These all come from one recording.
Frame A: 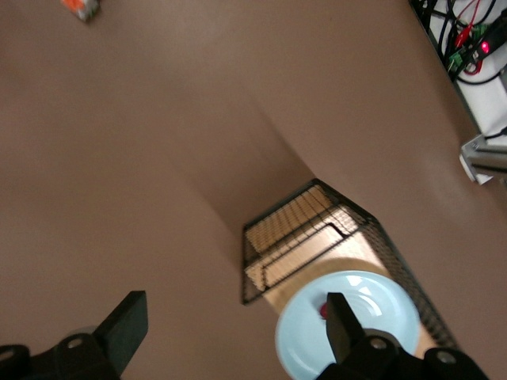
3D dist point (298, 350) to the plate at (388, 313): 13.1 centimetres
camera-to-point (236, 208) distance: 54.3 centimetres
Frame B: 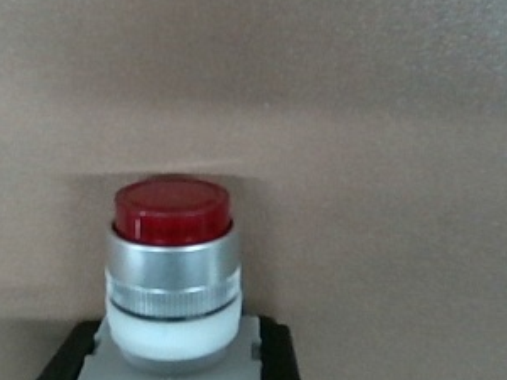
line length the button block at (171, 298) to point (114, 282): 1.3 centimetres
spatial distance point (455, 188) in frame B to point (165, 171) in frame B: 6.8 centimetres
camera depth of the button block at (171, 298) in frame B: 13.3 centimetres
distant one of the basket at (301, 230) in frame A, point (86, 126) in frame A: Point (86, 126) in frame A
